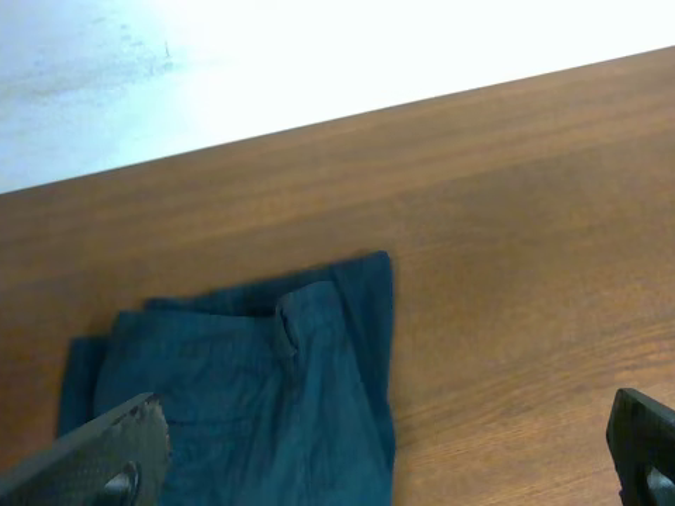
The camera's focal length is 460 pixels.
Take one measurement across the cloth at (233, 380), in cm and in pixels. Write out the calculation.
True size ≈ 30.9 cm
Edges: (66, 383), (388, 378)
Size in pixels = sqrt((388 - 66)^2 + (383 - 378)^2) = 322 px
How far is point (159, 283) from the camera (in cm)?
49.6
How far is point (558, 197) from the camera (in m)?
0.528
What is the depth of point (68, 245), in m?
0.529
